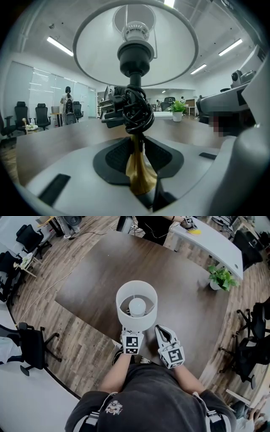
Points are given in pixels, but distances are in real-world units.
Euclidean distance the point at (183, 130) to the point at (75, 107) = 3.74 m
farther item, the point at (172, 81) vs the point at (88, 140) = The point at (172, 81)
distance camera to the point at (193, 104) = 4.65 m
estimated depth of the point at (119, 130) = 0.41 m
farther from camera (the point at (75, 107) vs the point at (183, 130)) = The point at (75, 107)
